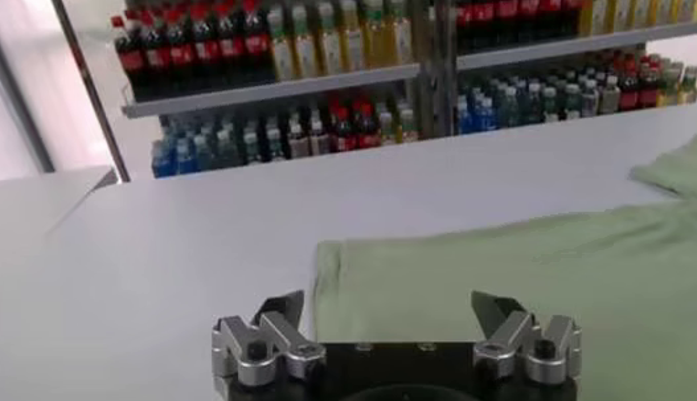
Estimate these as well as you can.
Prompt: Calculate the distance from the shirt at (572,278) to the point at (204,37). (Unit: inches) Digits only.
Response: 45.1

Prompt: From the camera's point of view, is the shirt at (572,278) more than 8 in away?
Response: Yes

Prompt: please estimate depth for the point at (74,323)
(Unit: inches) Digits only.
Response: 13.4

